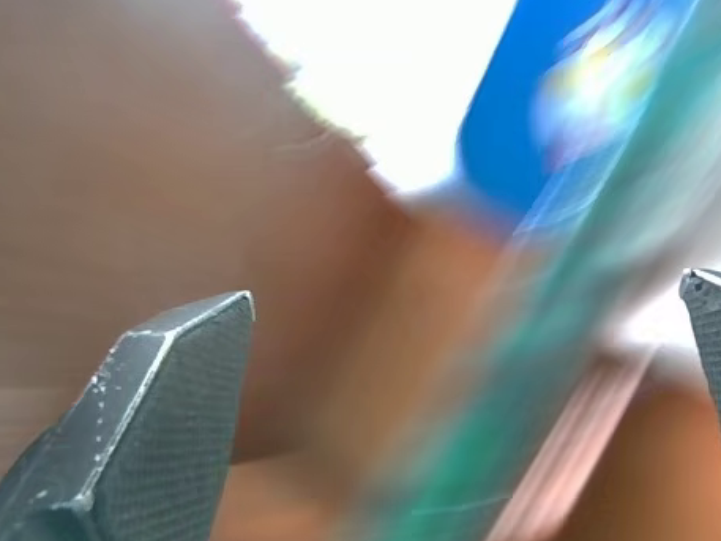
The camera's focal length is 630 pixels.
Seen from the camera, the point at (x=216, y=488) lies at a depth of 9.3 centimeters.
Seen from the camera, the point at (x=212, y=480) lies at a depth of 8.9 centimeters.
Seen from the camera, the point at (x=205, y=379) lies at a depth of 8.8 centimeters.
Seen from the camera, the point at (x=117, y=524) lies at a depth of 6.5 centimeters.
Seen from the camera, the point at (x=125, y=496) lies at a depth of 6.7 centimeters.
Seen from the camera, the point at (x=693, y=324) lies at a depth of 10.3 centimeters.
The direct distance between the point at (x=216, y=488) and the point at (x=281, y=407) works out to 70.9 centimeters.
